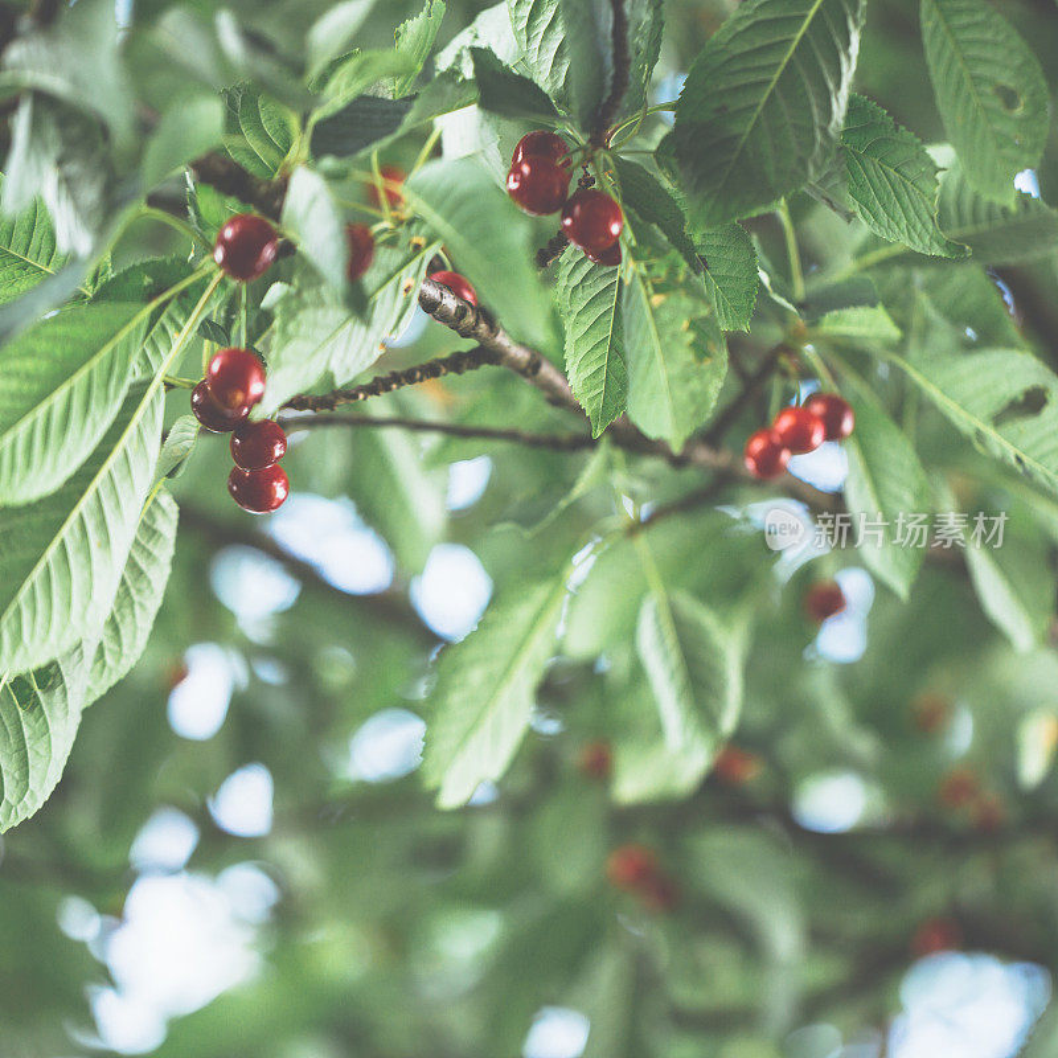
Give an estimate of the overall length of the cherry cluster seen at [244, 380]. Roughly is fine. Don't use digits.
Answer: eight centimetres
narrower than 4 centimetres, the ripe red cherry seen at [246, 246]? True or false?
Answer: true
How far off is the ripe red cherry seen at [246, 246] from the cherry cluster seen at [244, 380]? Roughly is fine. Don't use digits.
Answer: four centimetres
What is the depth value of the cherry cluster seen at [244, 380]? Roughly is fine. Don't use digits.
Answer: forty centimetres
